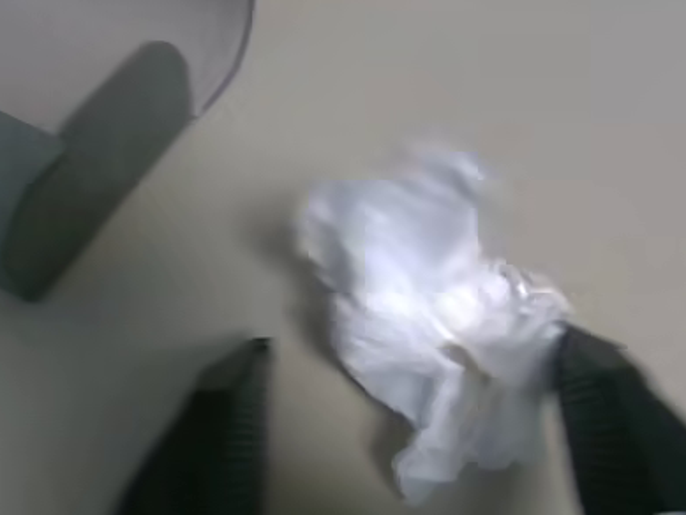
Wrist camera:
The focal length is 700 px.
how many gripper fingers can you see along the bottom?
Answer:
two
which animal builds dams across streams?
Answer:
the beaver
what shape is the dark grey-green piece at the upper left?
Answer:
It's a long strip with a rounded upper end.
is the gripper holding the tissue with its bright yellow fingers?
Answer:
The gripper's fingers are black, not yellow.
Looking at this photo, is the crumpled white tissue at (427,313) farther from the camera than the spot at pixel (591,57)?
Answer:
No.
